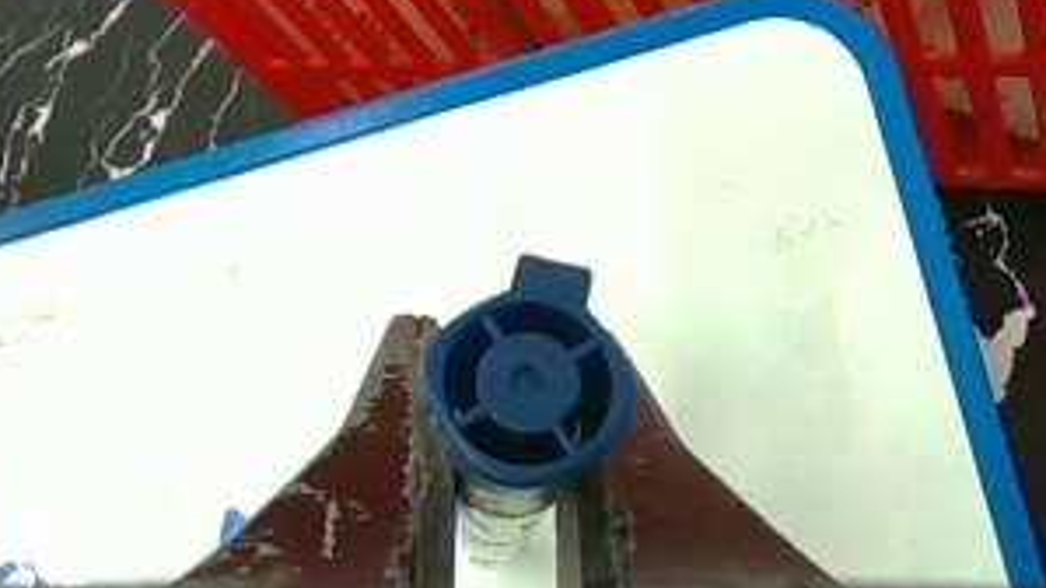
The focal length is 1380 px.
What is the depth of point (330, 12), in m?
0.375
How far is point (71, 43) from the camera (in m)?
0.589
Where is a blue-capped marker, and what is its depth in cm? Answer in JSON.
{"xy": [529, 376], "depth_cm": 10.5}
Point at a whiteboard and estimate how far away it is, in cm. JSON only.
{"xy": [47, 393], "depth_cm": 25.2}
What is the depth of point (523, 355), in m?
0.105
